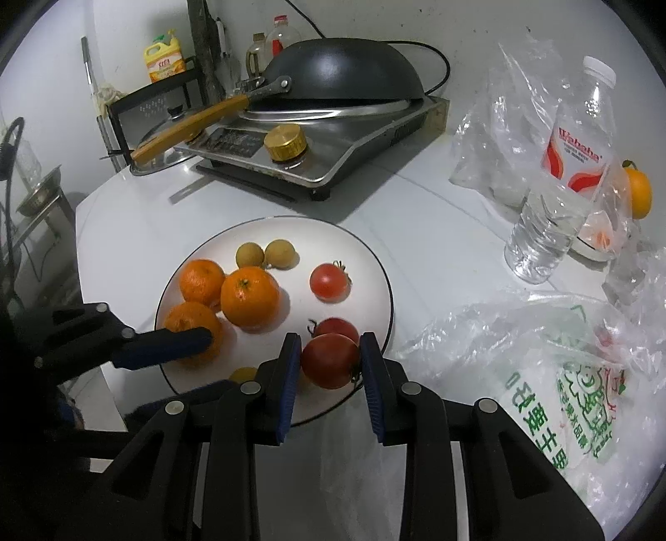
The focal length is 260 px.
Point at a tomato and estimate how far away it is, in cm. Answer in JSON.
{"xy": [329, 359], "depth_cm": 10.9}
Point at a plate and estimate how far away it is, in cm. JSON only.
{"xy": [317, 241], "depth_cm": 21.8}
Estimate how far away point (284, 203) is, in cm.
29.5
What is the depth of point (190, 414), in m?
0.065
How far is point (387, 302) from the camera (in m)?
0.164
